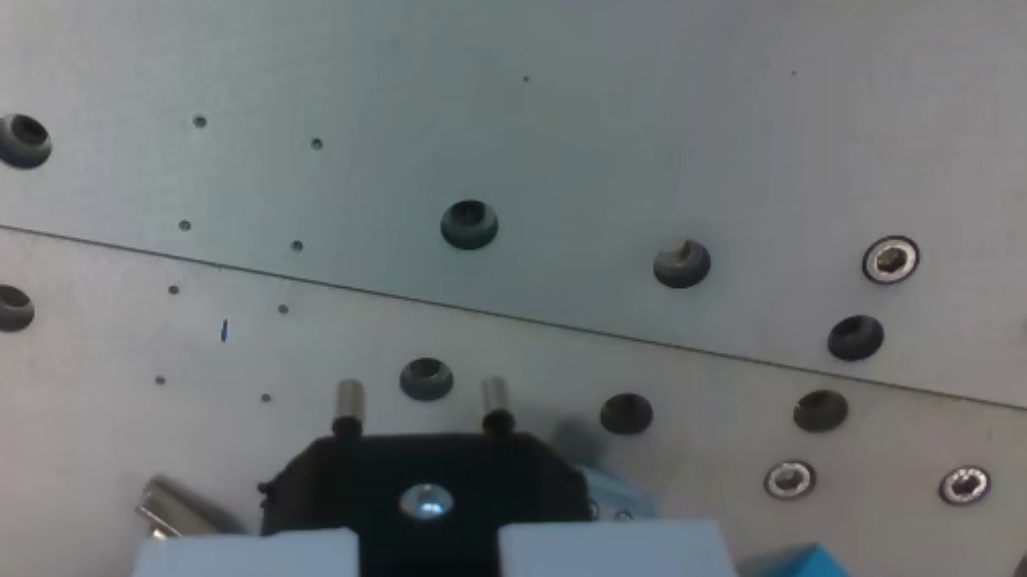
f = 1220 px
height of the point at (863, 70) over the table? Its height is 0.0 centimeters.
